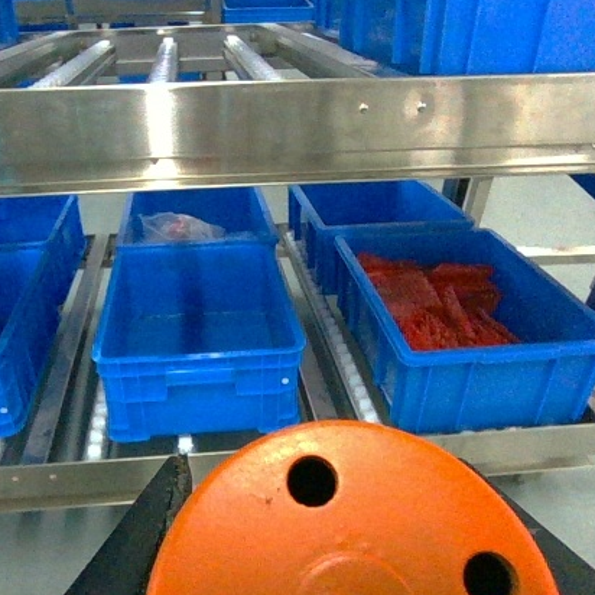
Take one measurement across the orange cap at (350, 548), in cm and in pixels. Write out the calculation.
Actual span ~ 4.3 cm
Opposite edges: (159, 548), (539, 548)
Span in the image = 539 - 159 = 380 px
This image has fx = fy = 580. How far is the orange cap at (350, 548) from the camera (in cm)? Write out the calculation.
Depth = focal length * actual span / span in the image = 580 * 4.3 / 380 = 6.6 cm
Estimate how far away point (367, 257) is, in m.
1.250
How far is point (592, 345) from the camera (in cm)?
87.9
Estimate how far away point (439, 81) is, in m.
0.564
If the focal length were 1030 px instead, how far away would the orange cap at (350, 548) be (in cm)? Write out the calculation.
Depth = focal length * actual span / span in the image = 1030 * 4.3 / 380 = 11.7 cm
